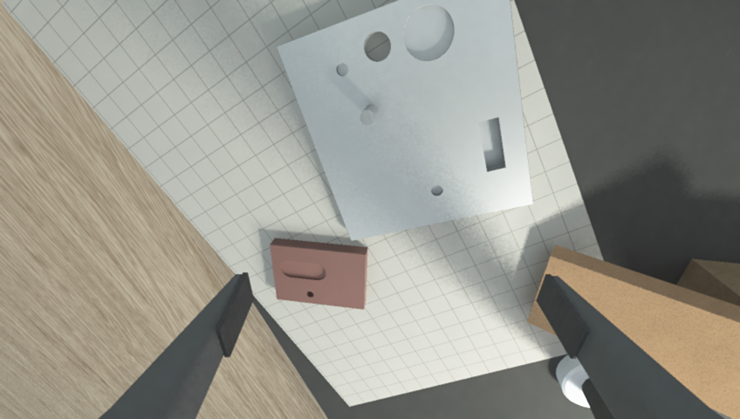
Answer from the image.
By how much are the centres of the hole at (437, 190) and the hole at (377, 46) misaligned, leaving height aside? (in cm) 14.0 centimeters
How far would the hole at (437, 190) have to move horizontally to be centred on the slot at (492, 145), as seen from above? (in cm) 6.5 centimeters
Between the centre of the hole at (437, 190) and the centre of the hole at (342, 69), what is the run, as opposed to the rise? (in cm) 14.1 centimeters
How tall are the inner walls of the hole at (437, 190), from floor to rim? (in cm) 0.5 centimeters
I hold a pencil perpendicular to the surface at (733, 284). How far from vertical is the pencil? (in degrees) 90 degrees
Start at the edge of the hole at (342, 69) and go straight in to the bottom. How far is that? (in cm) 0.6 centimeters
